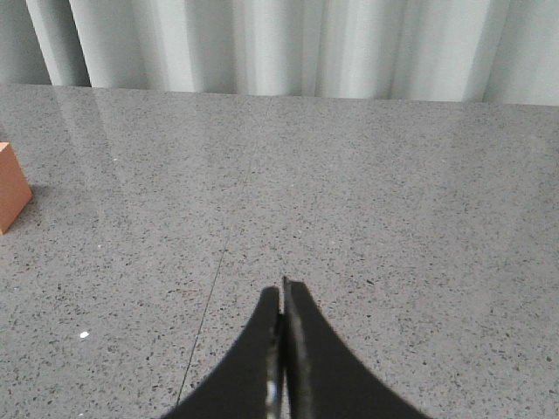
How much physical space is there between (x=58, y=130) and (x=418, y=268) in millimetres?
459

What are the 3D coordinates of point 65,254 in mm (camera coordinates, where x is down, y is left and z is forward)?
(47, 180, 369)

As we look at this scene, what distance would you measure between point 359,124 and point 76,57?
446 millimetres

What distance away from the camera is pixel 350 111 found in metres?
0.595

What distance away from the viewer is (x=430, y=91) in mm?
641

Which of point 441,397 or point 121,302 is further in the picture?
point 121,302

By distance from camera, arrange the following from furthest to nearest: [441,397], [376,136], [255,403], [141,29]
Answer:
[141,29], [376,136], [441,397], [255,403]

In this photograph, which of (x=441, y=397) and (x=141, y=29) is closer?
(x=441, y=397)

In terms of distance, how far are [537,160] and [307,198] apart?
275 mm

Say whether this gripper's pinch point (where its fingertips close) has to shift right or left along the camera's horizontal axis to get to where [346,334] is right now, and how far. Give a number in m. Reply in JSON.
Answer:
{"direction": "right", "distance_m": 0.046}

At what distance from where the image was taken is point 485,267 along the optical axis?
0.357m

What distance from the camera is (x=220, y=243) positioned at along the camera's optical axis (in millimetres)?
378

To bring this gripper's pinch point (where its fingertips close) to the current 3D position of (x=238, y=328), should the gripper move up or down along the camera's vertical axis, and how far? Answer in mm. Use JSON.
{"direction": "down", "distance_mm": 60}

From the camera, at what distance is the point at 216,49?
63.2 cm

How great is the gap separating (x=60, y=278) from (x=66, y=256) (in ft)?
0.083

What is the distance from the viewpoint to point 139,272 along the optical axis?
351 millimetres

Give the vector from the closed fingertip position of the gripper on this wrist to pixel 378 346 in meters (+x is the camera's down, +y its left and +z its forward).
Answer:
(0.069, -0.067, 0.180)

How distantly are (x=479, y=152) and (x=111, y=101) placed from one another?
1.613 ft

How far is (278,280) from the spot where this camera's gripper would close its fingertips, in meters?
0.230

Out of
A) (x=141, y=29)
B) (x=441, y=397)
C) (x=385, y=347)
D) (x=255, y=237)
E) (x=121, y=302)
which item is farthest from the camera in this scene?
(x=141, y=29)

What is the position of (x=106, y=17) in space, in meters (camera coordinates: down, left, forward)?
(-0.259, 0.241, 0.616)

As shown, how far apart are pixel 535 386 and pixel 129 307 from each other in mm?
280

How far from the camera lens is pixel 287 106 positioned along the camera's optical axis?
60.8 centimetres

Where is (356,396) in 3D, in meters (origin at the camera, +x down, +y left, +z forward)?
(0.030, -0.012, 0.065)

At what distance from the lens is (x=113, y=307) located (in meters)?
0.323

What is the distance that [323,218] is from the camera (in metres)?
0.406

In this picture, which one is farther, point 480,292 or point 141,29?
point 141,29
